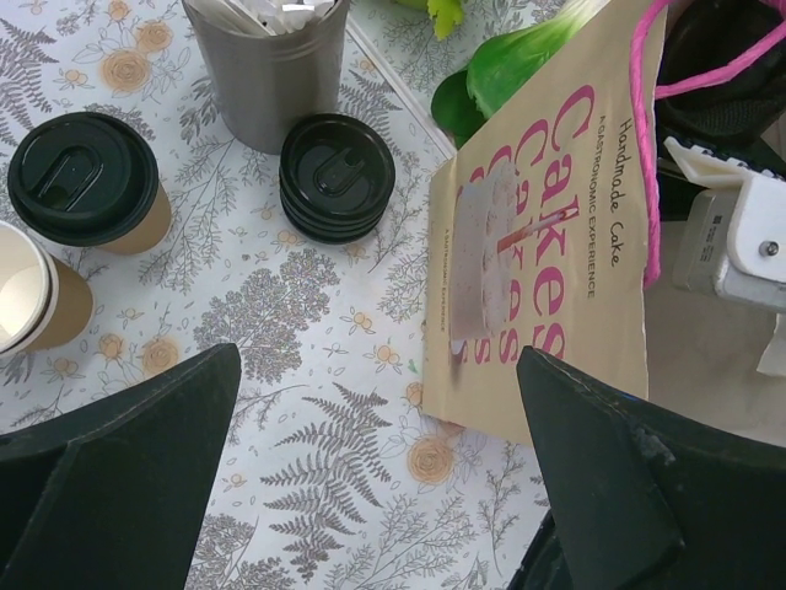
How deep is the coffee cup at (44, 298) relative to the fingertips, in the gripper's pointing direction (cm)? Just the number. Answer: 10.0
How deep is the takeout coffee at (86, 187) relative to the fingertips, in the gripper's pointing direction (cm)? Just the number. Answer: 16.0
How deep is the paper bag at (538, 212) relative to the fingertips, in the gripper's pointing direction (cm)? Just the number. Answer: 10.1
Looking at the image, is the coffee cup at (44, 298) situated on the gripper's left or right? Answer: left
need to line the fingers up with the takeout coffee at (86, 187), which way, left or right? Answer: left
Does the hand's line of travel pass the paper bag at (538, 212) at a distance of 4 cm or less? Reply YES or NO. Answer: NO
